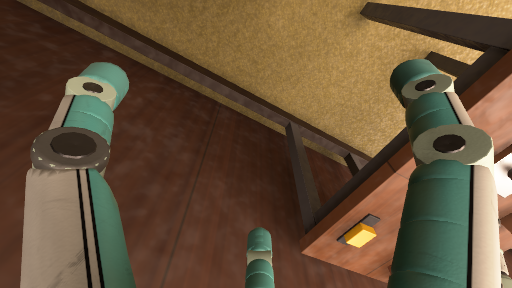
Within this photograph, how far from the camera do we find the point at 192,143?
2.858ft

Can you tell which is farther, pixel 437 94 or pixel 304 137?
pixel 304 137

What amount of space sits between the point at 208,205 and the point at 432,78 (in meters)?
0.671

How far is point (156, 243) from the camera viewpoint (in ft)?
1.759

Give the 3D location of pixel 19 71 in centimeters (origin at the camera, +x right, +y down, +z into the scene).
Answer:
(-72.0, -22.1, 71.0)

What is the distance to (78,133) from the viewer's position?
0.229 ft

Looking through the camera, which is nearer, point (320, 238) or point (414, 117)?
point (414, 117)

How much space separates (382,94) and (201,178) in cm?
101.8

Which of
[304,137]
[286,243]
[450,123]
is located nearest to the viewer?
[450,123]

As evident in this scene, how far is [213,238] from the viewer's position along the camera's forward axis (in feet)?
2.033

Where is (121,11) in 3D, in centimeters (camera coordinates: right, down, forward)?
(-58.3, -57.5, 101.2)

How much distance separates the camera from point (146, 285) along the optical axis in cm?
46.6

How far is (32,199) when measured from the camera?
5.5 cm

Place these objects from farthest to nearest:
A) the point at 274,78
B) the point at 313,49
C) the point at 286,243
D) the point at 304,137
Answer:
the point at 304,137 → the point at 274,78 → the point at 313,49 → the point at 286,243

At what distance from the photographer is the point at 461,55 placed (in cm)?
110.1

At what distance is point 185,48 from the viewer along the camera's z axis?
3.588 ft

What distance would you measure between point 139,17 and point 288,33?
66.1cm

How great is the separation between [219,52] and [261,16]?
247mm

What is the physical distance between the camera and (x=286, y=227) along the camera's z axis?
2.592 ft

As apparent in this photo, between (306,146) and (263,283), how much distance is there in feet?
4.237

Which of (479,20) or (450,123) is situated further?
(479,20)

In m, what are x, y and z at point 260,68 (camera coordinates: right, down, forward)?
(0.022, -0.370, 1.142)

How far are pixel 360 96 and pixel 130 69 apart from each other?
112.2 cm
